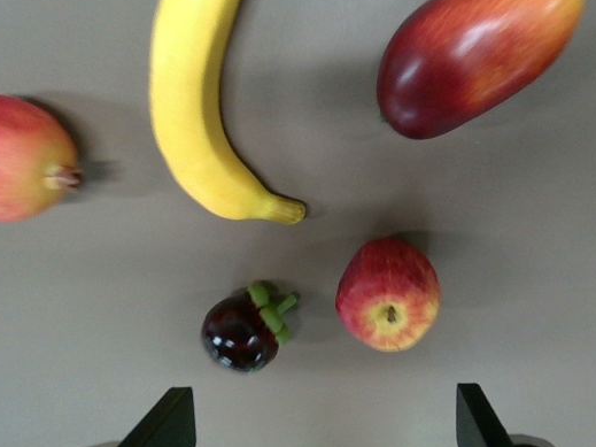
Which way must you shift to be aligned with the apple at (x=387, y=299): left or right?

Relative to the gripper, the apple at (x=387, y=299) is on the right.

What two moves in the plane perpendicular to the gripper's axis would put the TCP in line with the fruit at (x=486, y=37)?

Aligning the claw with the fruit at (x=486, y=37) in the gripper frame takes 72 mm to the right and 148 mm up.

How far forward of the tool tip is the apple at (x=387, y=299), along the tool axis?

The along-axis distance from the fingertips to the apple at (x=387, y=299) works out to 123 mm.

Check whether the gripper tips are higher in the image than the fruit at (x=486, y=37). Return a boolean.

False.

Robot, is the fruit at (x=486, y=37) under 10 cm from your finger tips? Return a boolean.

false

